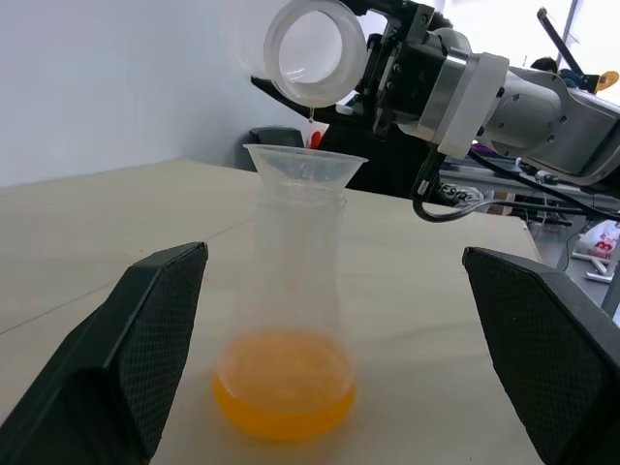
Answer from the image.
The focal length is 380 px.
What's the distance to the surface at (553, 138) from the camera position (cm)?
Its depth is about 24.8 cm.
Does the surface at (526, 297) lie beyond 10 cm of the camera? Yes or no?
no
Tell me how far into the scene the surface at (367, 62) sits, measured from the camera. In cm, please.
Estimated at 23.1 cm.
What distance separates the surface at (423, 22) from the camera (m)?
It's 0.207 m away.
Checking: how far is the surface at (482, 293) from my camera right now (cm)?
Maybe 9.3 cm.
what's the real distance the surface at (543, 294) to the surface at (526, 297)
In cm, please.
About 0.5 cm apart.
